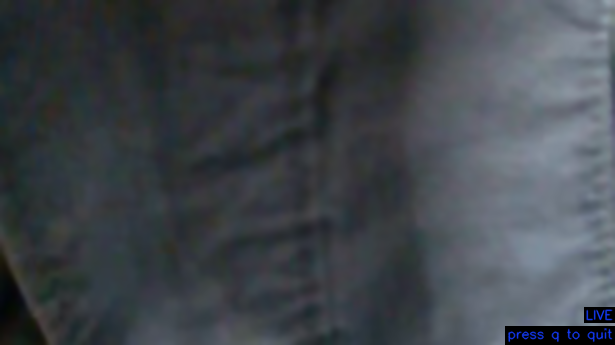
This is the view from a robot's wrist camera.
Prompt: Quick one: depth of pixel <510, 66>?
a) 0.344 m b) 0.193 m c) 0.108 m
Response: c

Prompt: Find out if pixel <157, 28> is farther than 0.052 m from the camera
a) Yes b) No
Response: a

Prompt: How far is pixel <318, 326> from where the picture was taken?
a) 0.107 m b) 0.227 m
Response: a

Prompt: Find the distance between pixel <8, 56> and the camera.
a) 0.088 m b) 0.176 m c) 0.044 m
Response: a

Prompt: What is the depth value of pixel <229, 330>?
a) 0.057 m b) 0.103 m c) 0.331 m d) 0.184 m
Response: b

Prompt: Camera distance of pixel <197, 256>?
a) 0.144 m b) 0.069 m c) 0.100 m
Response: c

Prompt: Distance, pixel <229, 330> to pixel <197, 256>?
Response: 0.013 m

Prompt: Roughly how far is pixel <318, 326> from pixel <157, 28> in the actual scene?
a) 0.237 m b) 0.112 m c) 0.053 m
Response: c

